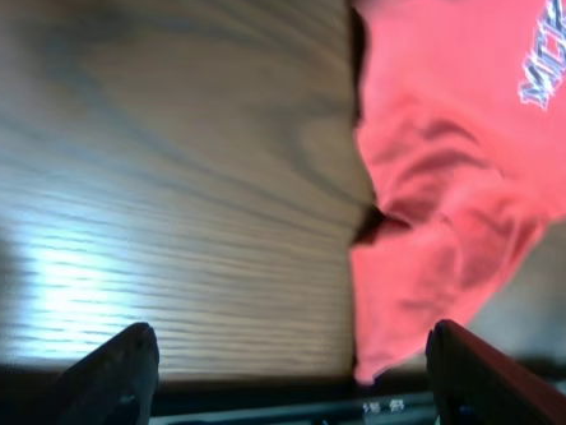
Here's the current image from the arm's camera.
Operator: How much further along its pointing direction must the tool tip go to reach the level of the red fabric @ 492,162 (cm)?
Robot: Approx. 22.5 centimeters.
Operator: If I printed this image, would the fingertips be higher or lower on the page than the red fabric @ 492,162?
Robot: Lower.
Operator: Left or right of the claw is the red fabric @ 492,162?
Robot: Right.
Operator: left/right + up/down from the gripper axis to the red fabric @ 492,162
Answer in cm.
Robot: Right 15.2 centimeters / down 4.4 centimeters.
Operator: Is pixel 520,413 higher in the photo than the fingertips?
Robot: No.
